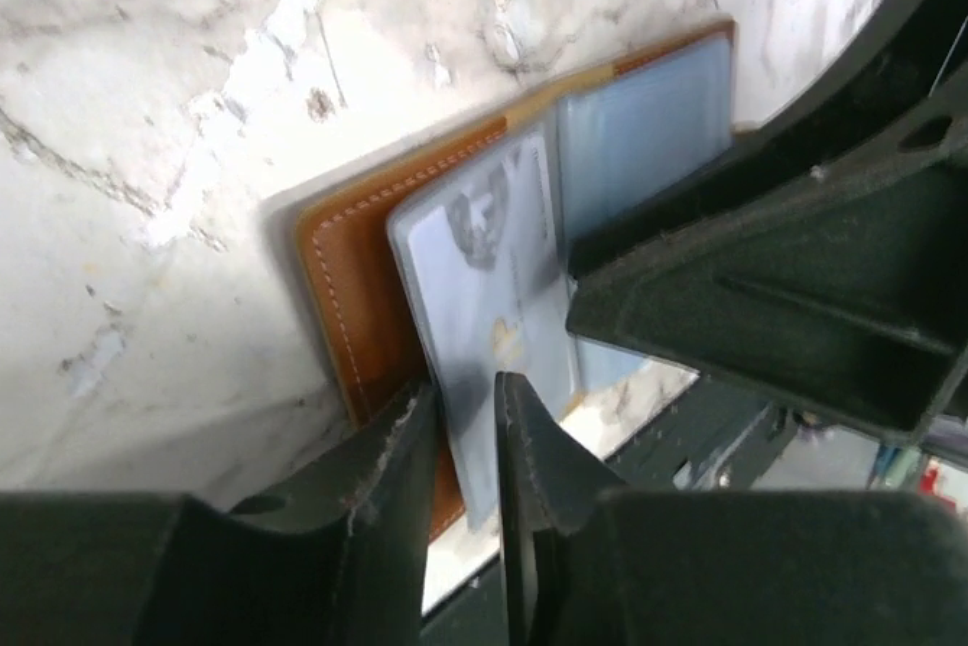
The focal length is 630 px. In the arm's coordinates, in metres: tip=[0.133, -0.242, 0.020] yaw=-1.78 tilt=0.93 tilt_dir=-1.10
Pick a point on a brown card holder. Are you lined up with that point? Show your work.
Brown card holder: at (354, 283)
Where the gripper would land if lowered vertically: (458, 381)
Error right in the image ≈ -0.023 m
Error up in the image ≈ 0.029 m
Image right, in the arm's axes = (cos(yaw), sin(yaw)) = (cos(-1.78), sin(-1.78)) = (-0.208, -0.978)
Image up, in the arm's axes = (-sin(yaw), cos(yaw)) = (0.978, -0.208)
Move = error right · image right + error up · image up = -0.023 · (-0.208, -0.978) + 0.029 · (0.978, -0.208) = (0.033, 0.016) m
New position = tip + move = (0.133, -0.242) + (0.033, 0.016) = (0.166, -0.226) m
Distance to move = √(0.033² + 0.016²) = 0.037 m
Lined up (within 0.02 m)? 0.037 ≥ 0.02, so no
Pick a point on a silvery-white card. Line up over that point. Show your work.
Silvery-white card: at (473, 227)
Where the gripper would land if lowered vertically: (458, 381)
Error right in the image ≈ 0.004 m
Error up in the image ≈ 0.038 m
Image right, in the arm's axes = (cos(yaw), sin(yaw)) = (cos(-1.78), sin(-1.78)) = (-0.208, -0.978)
Image up, in the arm's axes = (-sin(yaw), cos(yaw)) = (0.978, -0.208)
Move = error right · image right + error up · image up = 0.004 · (-0.208, -0.978) + 0.038 · (0.978, -0.208) = (0.036, -0.012) m
New position = tip + move = (0.133, -0.242) + (0.036, -0.012) = (0.169, -0.254) m
Distance to move = √(0.036² + (-0.012)²) = 0.038 m
Lined up already (within 0.02 m)? 0.038 ≥ 0.02, so no
